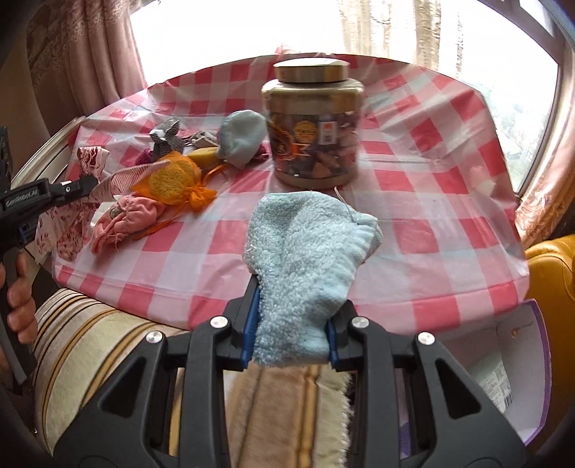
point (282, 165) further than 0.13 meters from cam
Yes.
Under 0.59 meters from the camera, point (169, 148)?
Yes.
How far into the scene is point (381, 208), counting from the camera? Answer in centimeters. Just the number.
27.5
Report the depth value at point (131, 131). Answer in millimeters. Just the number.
424
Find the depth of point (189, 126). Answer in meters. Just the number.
0.527
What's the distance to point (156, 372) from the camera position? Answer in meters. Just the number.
0.048
